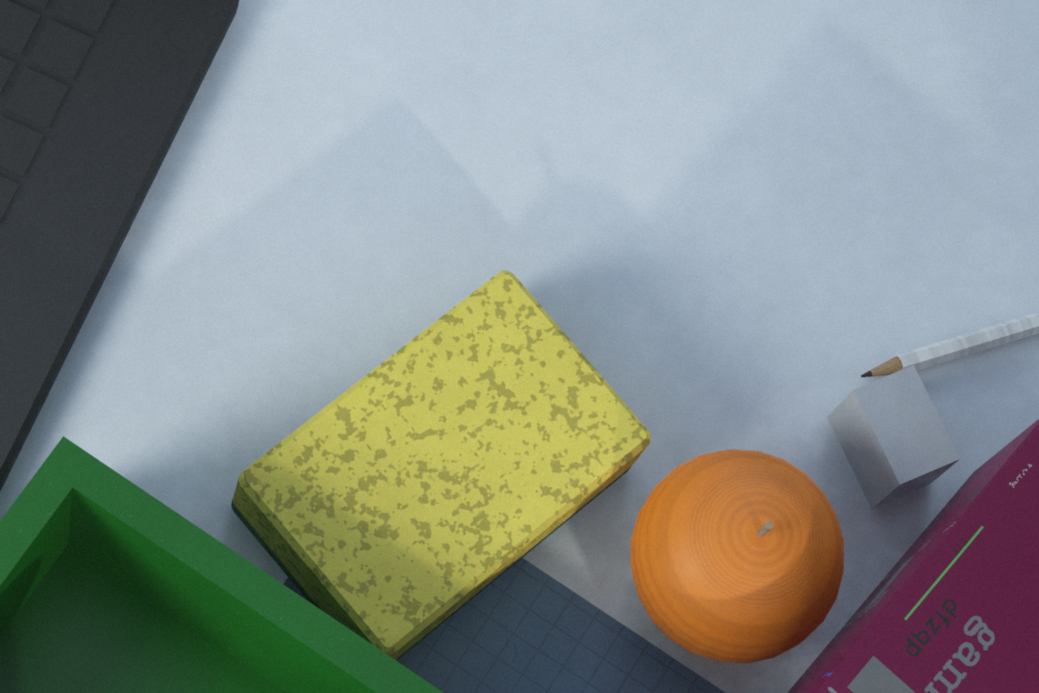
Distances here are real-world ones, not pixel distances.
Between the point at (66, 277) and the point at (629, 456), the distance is 19.0 cm.
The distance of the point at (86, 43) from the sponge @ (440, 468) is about 18.8 cm.
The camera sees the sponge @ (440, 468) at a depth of 91.1 cm.
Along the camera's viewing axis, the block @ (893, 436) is 94.3 cm out.
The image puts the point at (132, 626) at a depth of 91.3 cm.
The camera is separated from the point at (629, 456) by 92.4 cm.
